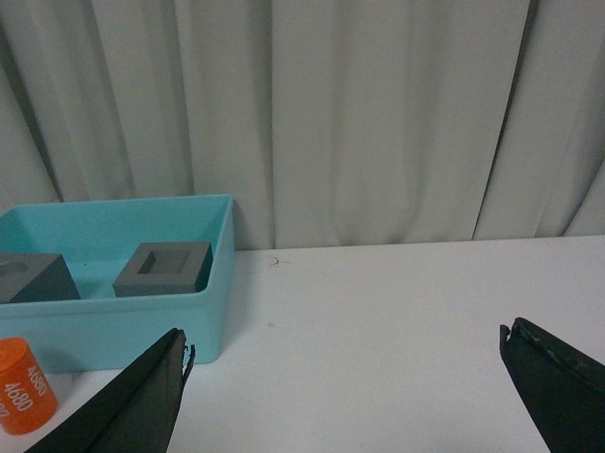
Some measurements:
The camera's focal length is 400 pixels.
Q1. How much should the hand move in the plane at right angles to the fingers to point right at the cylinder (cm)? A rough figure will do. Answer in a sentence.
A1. Correction is 25 cm left and 21 cm down.

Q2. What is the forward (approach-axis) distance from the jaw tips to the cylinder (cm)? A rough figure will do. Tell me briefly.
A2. About 15 cm along the axis.

